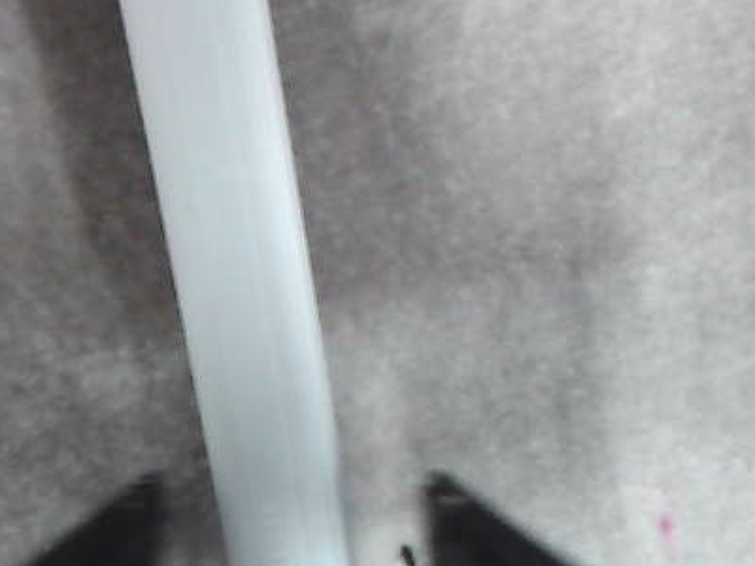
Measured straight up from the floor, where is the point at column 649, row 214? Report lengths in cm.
Its height is 0.0 cm.
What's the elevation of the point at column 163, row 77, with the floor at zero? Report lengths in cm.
It's 1.6 cm up.
